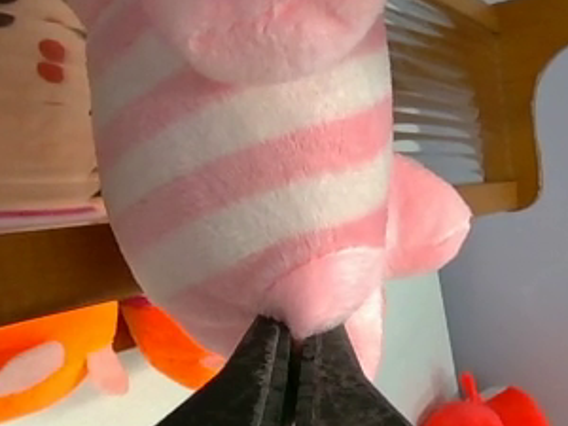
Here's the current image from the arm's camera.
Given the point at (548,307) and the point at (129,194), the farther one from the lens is the point at (548,307).
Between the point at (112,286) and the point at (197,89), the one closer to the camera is the point at (197,89).
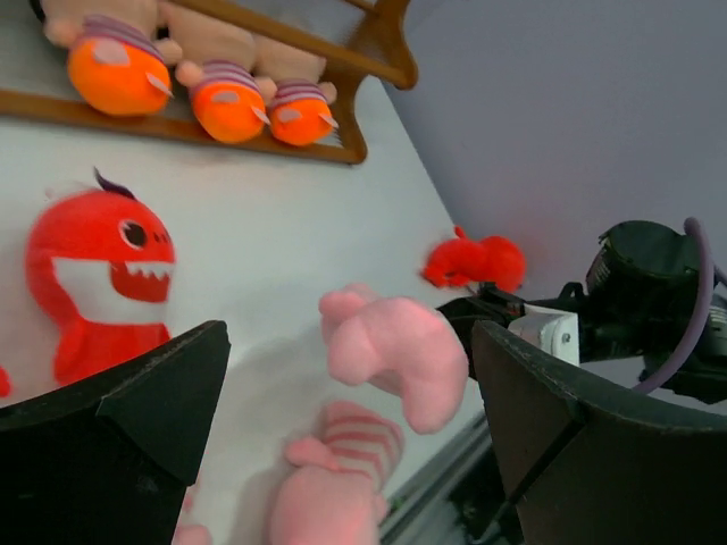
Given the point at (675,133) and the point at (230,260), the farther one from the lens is the point at (675,133).
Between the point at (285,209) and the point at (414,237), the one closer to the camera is the point at (285,209).
